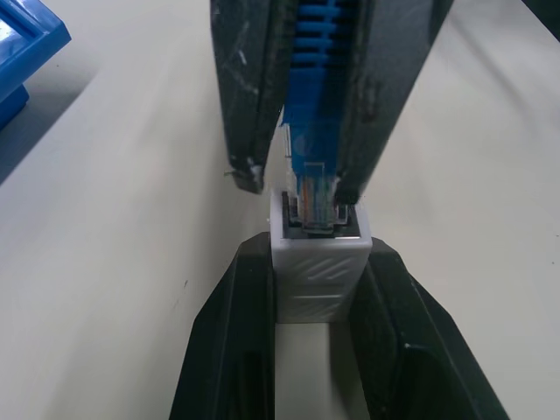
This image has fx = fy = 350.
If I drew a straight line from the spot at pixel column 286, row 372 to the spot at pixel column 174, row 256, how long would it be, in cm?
Looks like 5.0 cm.
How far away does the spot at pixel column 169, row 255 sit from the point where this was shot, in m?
It's roughly 0.111 m from the lens.
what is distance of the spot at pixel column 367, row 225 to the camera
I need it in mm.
About 70 mm.
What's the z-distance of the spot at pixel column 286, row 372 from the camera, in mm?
87 mm from the camera.
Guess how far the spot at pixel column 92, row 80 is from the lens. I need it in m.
Maybe 0.177 m.
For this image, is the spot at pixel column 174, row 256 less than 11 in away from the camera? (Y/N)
Y.
